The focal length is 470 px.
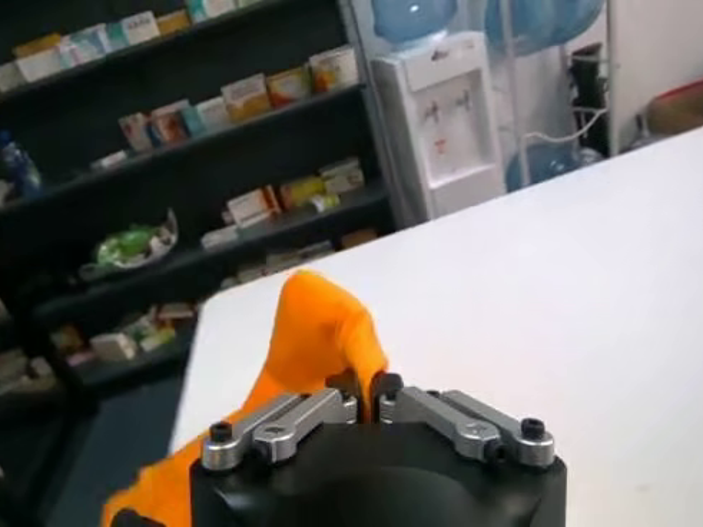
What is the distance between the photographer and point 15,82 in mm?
1462

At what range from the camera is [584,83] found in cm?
181.2

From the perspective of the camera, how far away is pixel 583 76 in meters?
1.80

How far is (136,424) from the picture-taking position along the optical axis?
1688mm

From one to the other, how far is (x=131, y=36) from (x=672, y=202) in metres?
1.52

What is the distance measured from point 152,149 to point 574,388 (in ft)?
5.41

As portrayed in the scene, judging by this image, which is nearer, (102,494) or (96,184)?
(102,494)

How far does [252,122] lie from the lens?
1525mm

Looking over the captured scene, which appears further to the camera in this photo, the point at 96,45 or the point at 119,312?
the point at 119,312

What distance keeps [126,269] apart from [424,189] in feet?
3.65

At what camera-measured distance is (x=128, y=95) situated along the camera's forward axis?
1.65 meters

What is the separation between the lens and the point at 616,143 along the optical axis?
1.74 metres

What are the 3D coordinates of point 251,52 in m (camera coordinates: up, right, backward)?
(0.749, -0.357, -1.663)

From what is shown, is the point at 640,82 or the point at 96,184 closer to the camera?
the point at 96,184

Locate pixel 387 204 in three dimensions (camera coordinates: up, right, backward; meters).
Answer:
(0.246, 0.147, -1.963)

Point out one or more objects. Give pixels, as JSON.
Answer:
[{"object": "bunched orange T-shirt", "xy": [321, 337]}]

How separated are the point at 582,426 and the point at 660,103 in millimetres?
2210

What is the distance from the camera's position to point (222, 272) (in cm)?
200.7
